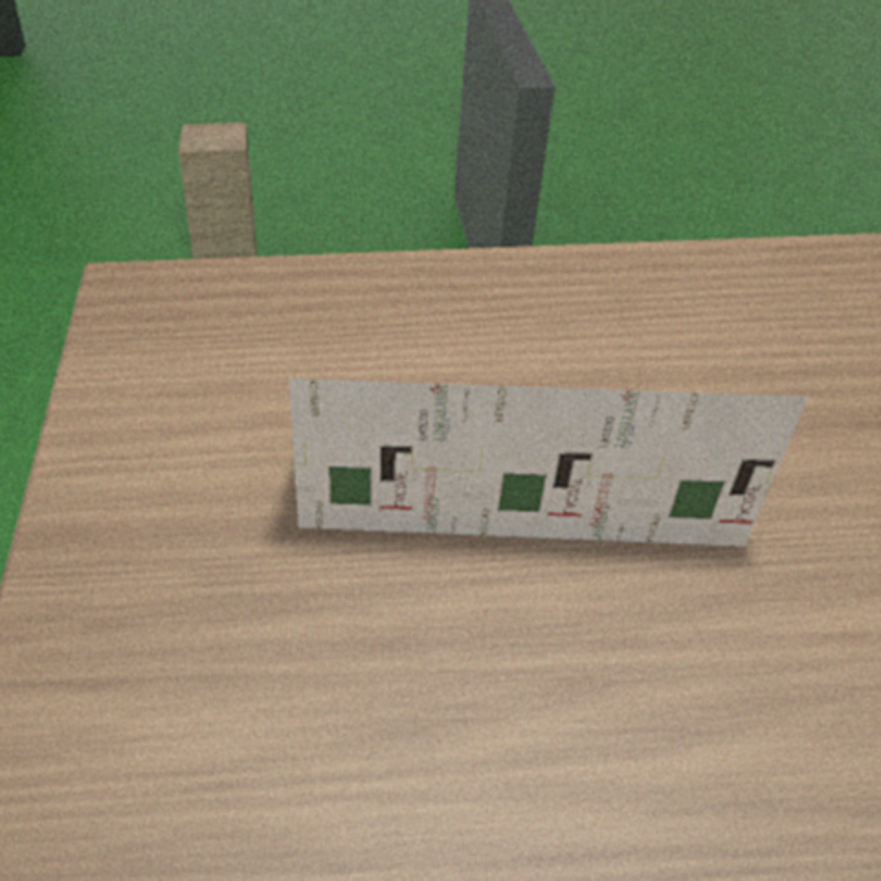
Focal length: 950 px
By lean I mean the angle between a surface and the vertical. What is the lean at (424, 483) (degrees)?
0
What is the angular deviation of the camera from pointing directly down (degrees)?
47
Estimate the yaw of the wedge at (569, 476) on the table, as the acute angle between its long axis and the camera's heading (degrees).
86
